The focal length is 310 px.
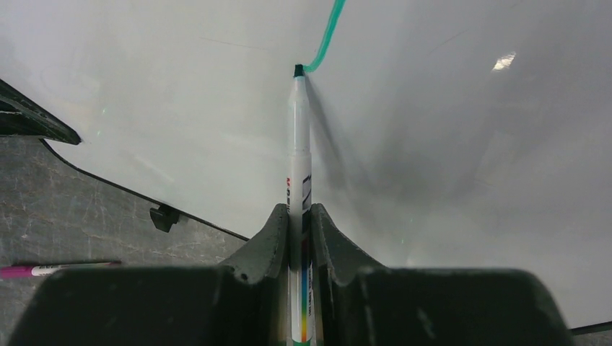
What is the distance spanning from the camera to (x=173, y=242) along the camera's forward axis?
308mm

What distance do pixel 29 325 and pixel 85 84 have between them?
19.3 centimetres

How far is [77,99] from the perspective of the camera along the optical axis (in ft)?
0.63

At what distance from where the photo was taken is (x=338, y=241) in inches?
3.75

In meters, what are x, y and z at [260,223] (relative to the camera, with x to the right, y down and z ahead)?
(-0.034, 0.038, 0.236)

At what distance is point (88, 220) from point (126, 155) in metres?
0.15

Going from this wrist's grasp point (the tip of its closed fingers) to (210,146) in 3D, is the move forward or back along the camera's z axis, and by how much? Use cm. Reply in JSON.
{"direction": "forward", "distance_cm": 3.8}

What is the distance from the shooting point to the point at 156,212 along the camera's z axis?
266mm

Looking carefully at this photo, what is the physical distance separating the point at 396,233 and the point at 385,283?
6.39 inches

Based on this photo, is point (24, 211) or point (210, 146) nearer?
point (210, 146)

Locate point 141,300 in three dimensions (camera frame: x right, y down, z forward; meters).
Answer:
(-0.017, 0.013, 0.032)

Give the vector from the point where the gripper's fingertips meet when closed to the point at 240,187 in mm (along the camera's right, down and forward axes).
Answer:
(-41, -9, 56)

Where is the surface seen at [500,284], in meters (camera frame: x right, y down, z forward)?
(0.021, 0.012, 0.033)

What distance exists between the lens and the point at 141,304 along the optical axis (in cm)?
3.2

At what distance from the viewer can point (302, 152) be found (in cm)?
11.9

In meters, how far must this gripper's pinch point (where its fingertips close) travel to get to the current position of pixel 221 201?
0.10

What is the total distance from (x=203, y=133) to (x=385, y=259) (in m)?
0.14

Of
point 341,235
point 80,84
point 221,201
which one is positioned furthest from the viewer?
point 221,201

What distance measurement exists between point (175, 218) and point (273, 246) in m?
0.23

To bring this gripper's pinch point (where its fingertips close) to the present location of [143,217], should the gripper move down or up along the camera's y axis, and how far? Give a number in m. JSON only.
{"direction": "down", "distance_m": 0.026}

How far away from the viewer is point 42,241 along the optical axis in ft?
1.10

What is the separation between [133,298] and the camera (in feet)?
0.10

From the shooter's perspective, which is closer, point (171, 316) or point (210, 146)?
point (171, 316)

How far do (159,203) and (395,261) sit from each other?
0.674 feet

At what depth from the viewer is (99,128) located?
0.21 meters

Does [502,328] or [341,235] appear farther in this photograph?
[341,235]

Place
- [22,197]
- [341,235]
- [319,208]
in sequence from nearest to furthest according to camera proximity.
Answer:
1. [341,235]
2. [319,208]
3. [22,197]
